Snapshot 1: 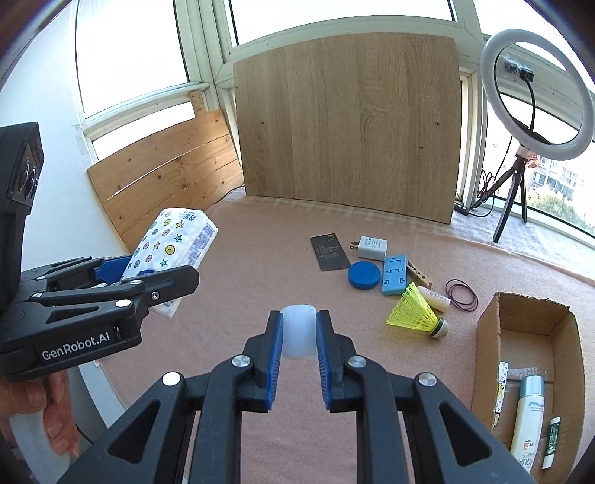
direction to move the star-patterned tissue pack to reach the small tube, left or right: right
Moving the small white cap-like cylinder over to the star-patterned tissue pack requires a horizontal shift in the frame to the left.
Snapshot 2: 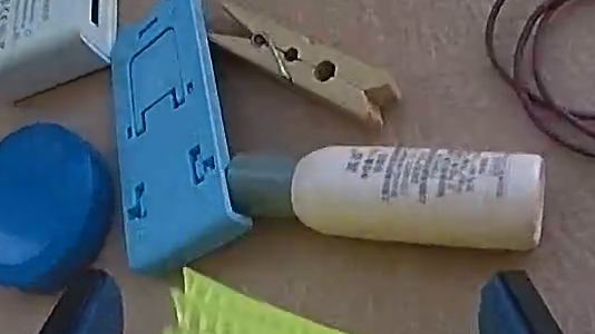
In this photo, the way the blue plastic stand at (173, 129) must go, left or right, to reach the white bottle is right.
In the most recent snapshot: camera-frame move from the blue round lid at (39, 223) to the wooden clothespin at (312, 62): 7.5cm to the right, 4.4cm up and 0.9cm back
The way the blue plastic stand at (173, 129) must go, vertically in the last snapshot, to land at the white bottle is down.
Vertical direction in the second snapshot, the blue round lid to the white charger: up.
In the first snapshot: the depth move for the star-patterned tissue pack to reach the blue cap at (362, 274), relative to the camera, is farther
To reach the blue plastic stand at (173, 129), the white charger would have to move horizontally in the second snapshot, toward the right.
